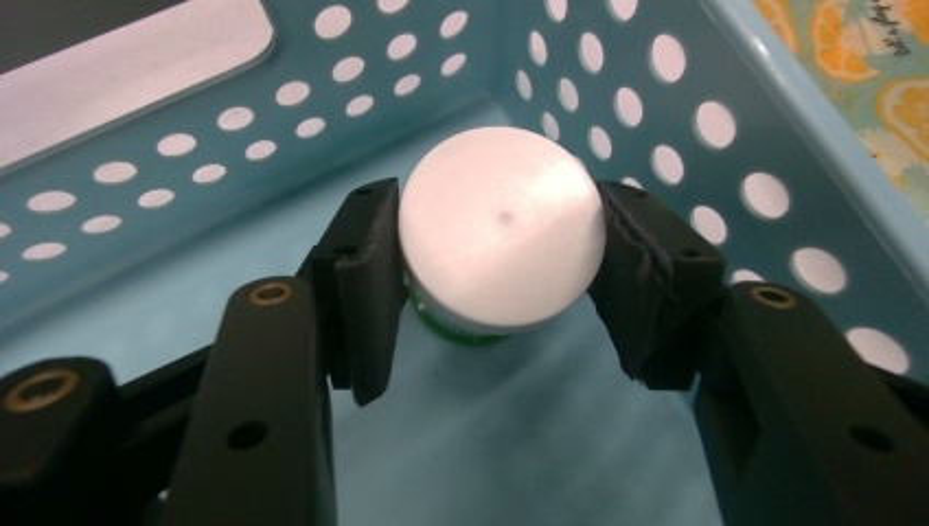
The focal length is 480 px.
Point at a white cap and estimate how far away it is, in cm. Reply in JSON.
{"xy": [500, 209], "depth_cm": 8.4}
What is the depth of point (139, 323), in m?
0.136
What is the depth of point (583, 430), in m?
0.135
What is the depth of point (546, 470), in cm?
13.2
